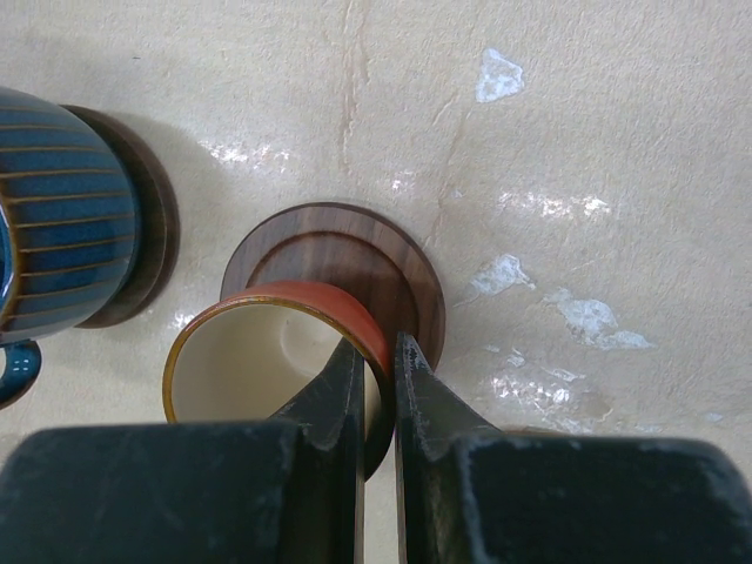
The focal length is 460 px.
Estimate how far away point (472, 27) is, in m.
0.157
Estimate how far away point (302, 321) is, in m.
0.167
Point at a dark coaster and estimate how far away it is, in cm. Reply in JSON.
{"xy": [341, 246], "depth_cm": 17.3}
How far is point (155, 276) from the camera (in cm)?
18.3
